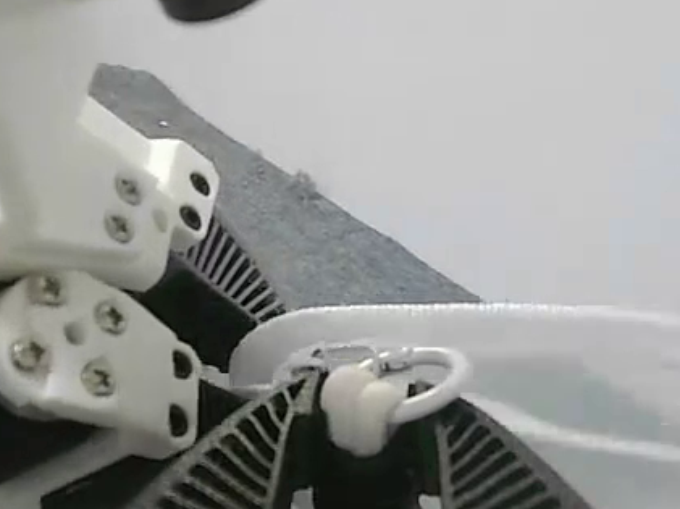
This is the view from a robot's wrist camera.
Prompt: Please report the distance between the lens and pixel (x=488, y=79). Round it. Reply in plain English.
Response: Approximately 22 inches.

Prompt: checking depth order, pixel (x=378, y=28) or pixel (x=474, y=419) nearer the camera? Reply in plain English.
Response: Pixel (x=474, y=419), it seems.

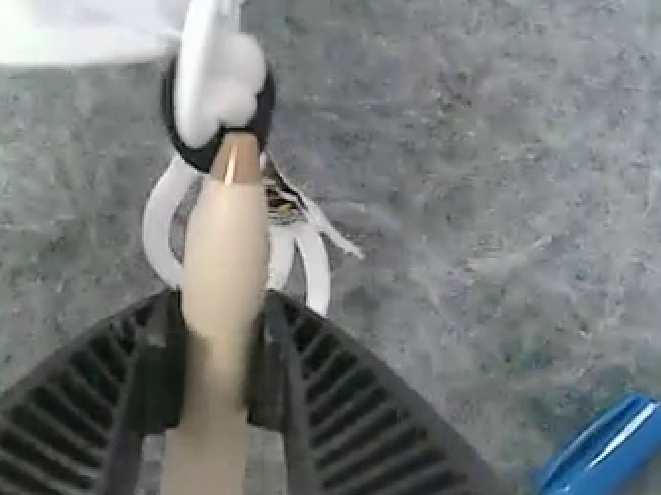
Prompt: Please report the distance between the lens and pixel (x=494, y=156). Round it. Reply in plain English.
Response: Approximately 10 inches.

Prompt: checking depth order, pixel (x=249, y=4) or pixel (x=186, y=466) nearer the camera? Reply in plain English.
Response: Pixel (x=186, y=466), it seems.

